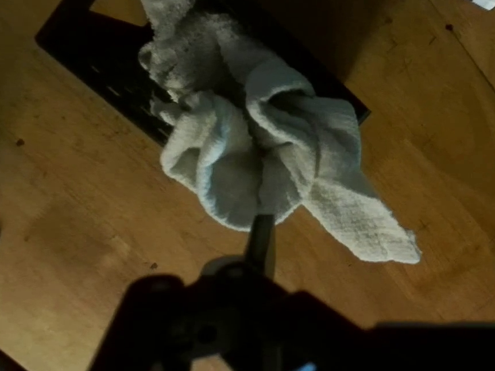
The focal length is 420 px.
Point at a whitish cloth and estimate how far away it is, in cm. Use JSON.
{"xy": [263, 150], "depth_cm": 22.1}
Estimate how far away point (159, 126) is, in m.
0.218
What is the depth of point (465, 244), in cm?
36.5
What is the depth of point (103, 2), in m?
0.304
